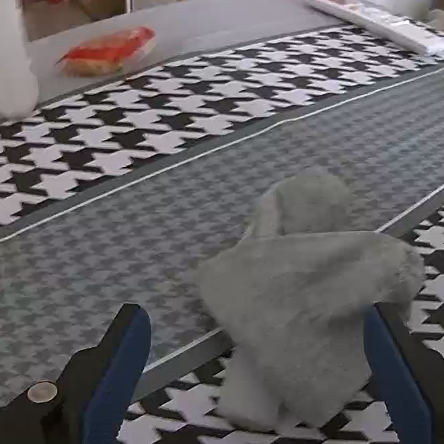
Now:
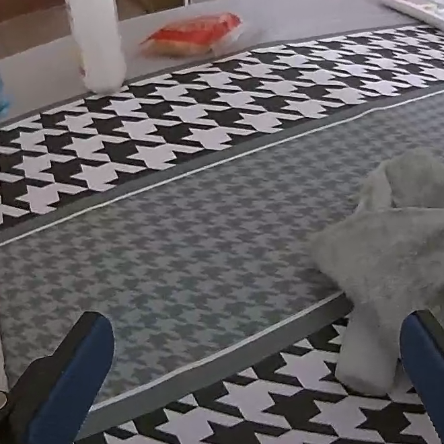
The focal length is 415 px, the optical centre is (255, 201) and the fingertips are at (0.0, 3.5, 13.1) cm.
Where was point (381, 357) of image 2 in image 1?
[260, 394]
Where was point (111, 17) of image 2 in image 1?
[18, 41]
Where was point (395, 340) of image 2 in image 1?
[274, 376]
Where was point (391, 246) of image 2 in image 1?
[274, 277]
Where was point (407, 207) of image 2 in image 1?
[295, 233]
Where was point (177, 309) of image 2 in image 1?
[69, 345]
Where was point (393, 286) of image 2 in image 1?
[273, 321]
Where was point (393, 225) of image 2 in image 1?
[278, 254]
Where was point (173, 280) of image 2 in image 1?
[66, 315]
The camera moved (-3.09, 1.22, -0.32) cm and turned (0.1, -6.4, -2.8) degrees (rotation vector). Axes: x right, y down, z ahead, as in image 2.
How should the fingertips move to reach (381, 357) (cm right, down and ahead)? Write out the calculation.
Same point in image 1: (260, 394)
Lens distortion: too large to triangulate
Depth ~ 14.1 cm
Right of the camera ~ 4.6 cm
Down from the camera ~ 5.8 cm
Offset = (right, down, depth) - fingertips = (4.6, 5.8, 14.1) - (0.0, 3.5, 13.1) = (4.6, 2.3, 1.0) cm
If I closed now, would that point be between the fingertips? no
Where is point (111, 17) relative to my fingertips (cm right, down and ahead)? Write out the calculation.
Same point in image 1: (18, 41)
Lens distortion: too large to triangulate
Depth ~ 26.3 cm
Right of the camera ~ -10.3 cm
Down from the camera ~ -13.2 cm
Offset = (right, down, depth) - fingertips = (-10.3, -13.2, 26.3) - (0.0, 3.5, 13.1) = (-10.3, -16.7, 13.2) cm
If I closed now, would that point be between the fingertips? no
